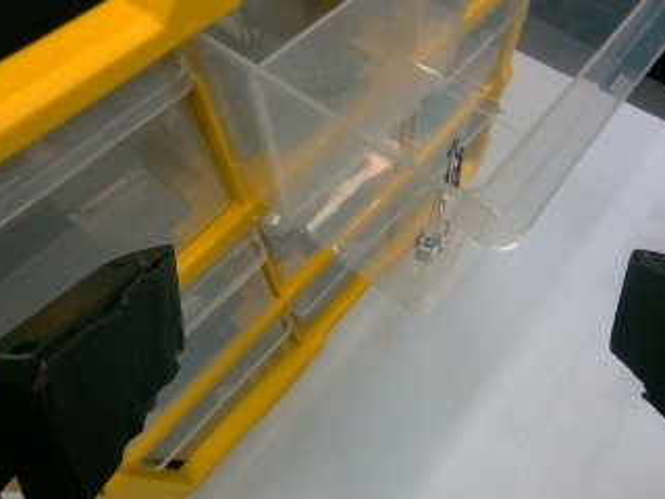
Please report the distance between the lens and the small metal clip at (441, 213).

Depth: 10.6cm.

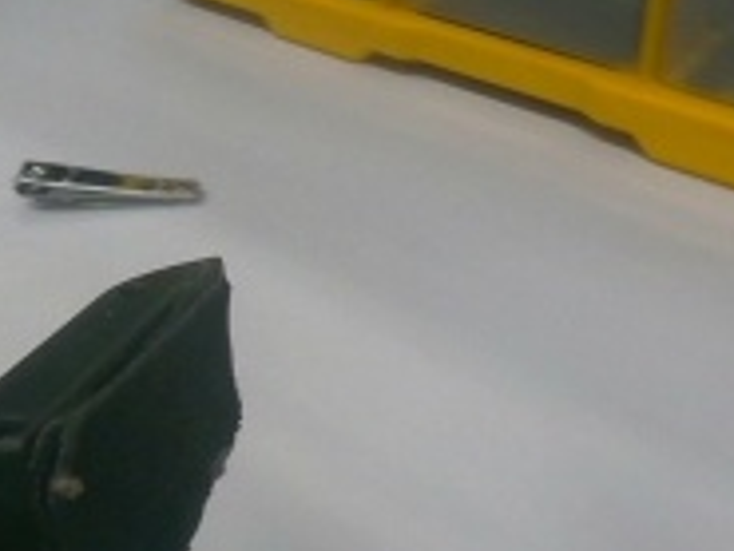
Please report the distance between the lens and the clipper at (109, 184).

Depth: 29.8cm.

